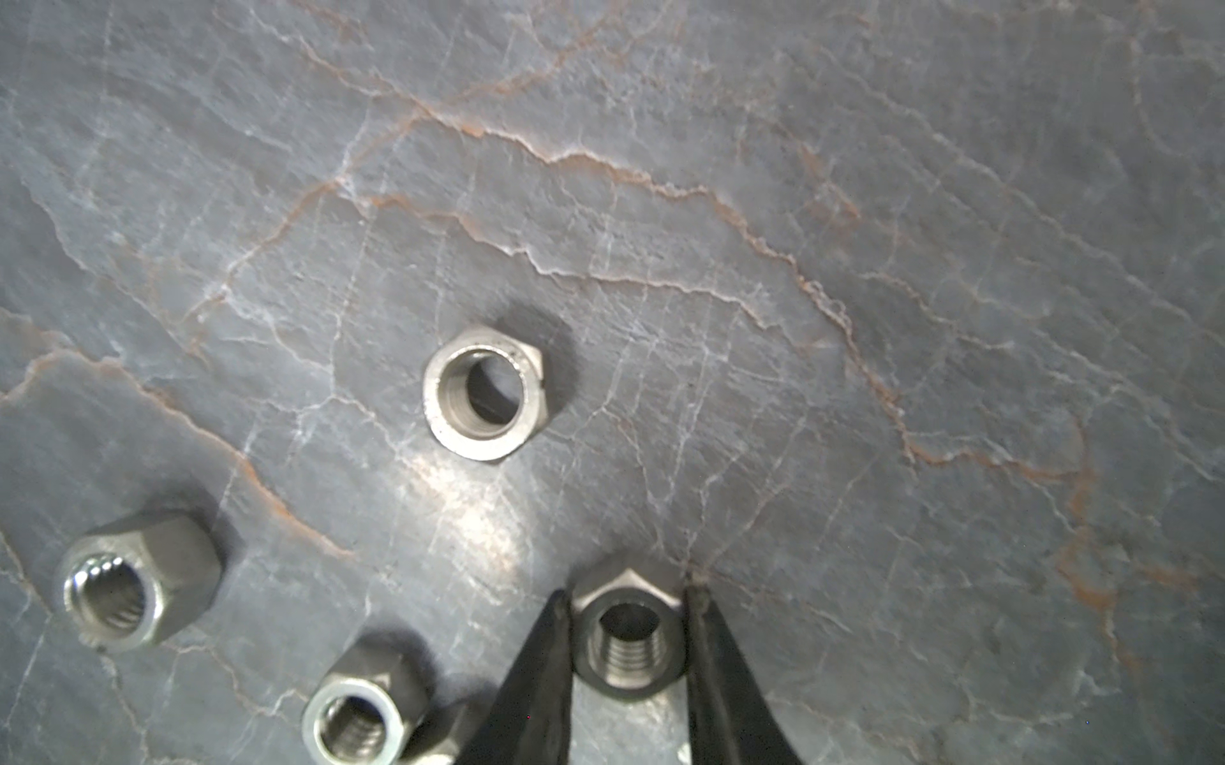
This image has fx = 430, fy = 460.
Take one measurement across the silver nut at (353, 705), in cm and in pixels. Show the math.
Real span ≈ 2.1 cm
Edges: (319, 686), (409, 736)
Span in pixels = sqrt((409 - 319)^2 + (736 - 686)^2) = 103 px
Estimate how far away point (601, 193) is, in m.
0.091
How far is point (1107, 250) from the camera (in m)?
0.088
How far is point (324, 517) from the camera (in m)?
0.098
